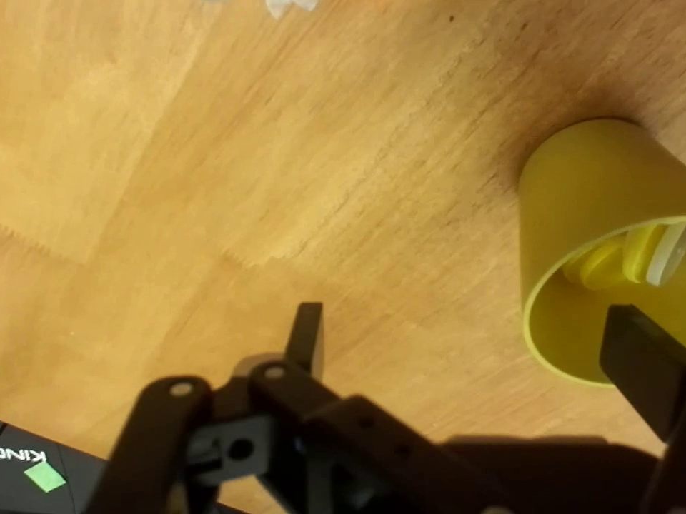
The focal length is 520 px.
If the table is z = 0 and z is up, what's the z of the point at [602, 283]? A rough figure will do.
The point at [602, 283] is 46 millimetres above the table.

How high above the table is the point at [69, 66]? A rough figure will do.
Measured up from the table, the point at [69, 66] is at 0 millimetres.

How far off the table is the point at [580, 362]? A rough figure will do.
Measured up from the table, the point at [580, 362] is at 78 millimetres.

